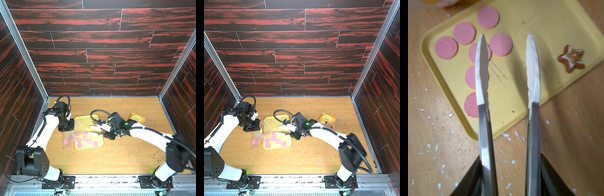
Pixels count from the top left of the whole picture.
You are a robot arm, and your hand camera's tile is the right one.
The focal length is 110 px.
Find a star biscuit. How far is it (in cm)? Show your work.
Position in the image: (572, 57)
Endpoints: (559, 61), (583, 54)
Apparent size = √((583 − 559)² + (61 − 54)²) = 25 px
Real size ≈ 4.7 cm
Distance = focal length × real size ÷ apparent size = 110 × 4.7 ÷ 25 = 20.7 cm
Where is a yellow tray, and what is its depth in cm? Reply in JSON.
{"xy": [553, 20], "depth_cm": 22.4}
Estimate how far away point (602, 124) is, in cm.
20.5
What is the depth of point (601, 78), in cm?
21.4
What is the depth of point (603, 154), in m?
0.199
